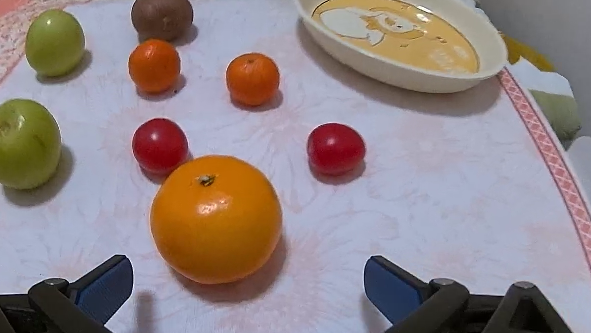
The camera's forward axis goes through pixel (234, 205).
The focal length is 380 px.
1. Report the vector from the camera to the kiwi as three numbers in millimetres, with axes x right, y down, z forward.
(-66, -126, 281)
